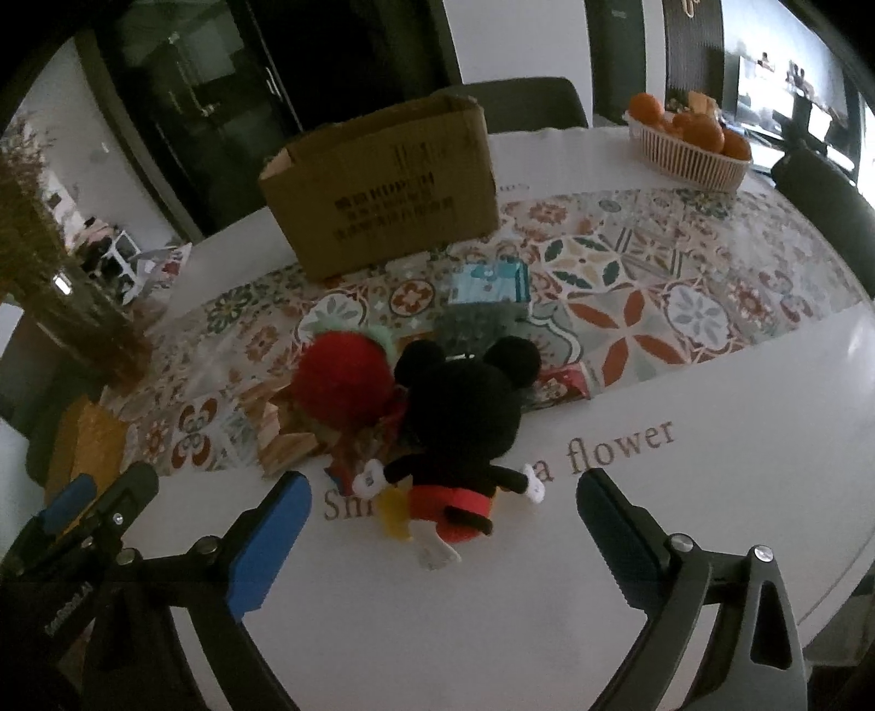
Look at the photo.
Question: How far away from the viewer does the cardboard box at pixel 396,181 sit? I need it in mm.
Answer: 291 mm

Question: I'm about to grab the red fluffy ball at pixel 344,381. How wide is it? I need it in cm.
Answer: 7.1 cm

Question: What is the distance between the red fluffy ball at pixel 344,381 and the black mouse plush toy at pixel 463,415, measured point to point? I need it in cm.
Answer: 8.8 cm

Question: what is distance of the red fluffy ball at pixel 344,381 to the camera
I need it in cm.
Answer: 22.2 cm

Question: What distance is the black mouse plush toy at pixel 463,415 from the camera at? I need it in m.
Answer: 0.184 m

